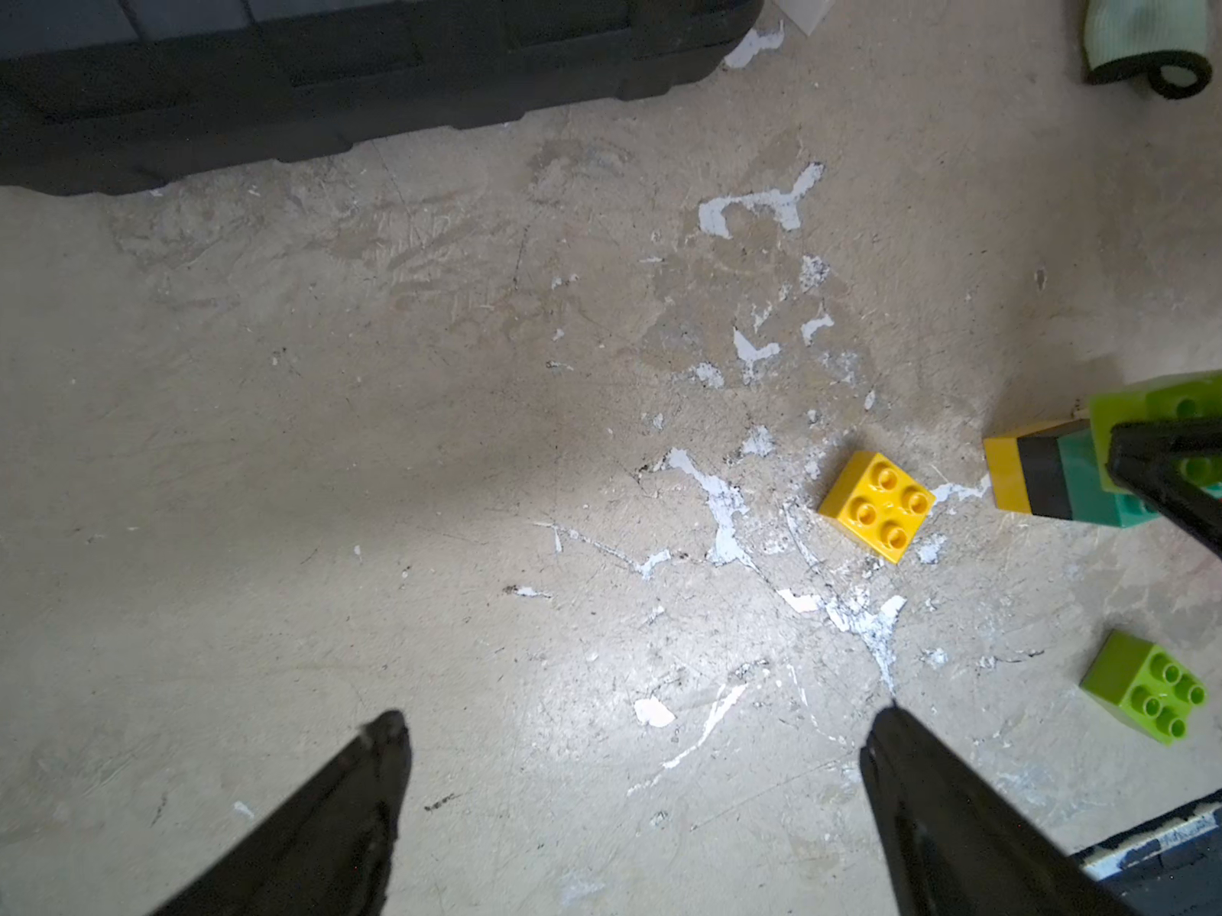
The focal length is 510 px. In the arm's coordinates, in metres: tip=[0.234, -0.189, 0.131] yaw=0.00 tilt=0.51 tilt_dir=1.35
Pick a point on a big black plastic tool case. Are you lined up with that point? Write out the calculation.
Big black plastic tool case: at (113, 97)
Going straight down, the gripper lands at: (616, 586)
Error right in the image ≈ -0.143 m
Error up in the image ≈ 0.145 m
Image right, in the arm's axes = (cos(yaw), sin(yaw)) = (cos(0.00), sin(0.00)) = (1.000, 0.000)
Image up, in the arm's axes = (-sin(yaw), cos(yaw)) = (0.000, 1.000)
Move = error right × image right + error up × image up = -0.143 × (1.000, 0.000) + 0.145 × (0.000, 1.000) = (-0.143, 0.145) m
Goal = tip + move = (0.234, -0.189) + (-0.143, 0.145) = (0.091, -0.044) m
Distance to move = √((-0.143)² + 0.145²) = 0.204 m
Lined up (within 0.02 m)? 0.204 ≥ 0.02, so no
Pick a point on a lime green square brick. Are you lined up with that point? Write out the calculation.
Lime green square brick: at (1142, 685)
Going straight down, the gripper lands at: (616, 586)
Error right in the image ≈ 0.232 m
Error up in the image ≈ -0.045 m
Image right, in the arm's axes = (cos(yaw), sin(yaw)) = (cos(0.00), sin(0.00)) = (1.000, 0.000)
Image up, in the arm's axes = (-sin(yaw), cos(yaw)) = (0.000, 1.000)
Move = error right × image right + error up × image up = 0.232 × (1.000, 0.000) + (-0.045) × (0.000, 1.000) = (0.232, -0.045) m
Goal = tip + move = (0.234, -0.189) + (0.232, -0.045) = (0.466, -0.234) m
Distance to move = √(0.232² + (-0.045)²) = 0.236 m
Lined up (within 0.02 m)? 0.236 ≥ 0.02, so no
